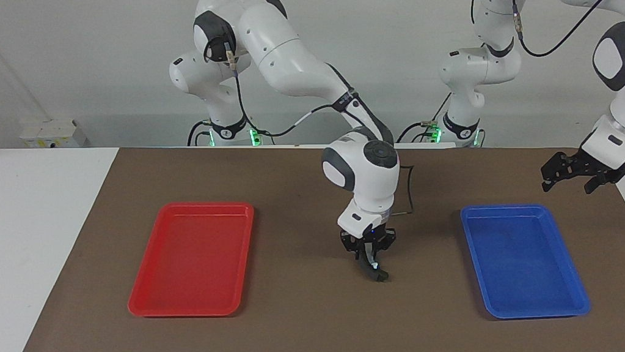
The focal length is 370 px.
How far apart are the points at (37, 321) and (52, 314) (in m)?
0.030
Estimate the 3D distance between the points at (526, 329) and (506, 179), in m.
0.479
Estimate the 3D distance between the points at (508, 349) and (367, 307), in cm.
34.0
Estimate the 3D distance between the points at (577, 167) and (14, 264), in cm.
133.6
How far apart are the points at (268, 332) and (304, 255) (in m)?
0.220
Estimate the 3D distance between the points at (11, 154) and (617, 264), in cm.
183.2
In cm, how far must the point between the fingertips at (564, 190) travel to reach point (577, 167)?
9.3
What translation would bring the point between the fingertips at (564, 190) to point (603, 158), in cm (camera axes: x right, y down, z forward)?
-5.0, -3.5, -19.2
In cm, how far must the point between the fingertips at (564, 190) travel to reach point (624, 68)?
28.3
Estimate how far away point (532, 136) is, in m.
2.098
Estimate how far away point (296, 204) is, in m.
1.104
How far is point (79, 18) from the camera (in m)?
1.479
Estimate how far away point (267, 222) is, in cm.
106.6
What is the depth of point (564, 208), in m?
1.114
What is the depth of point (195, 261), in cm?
98.7
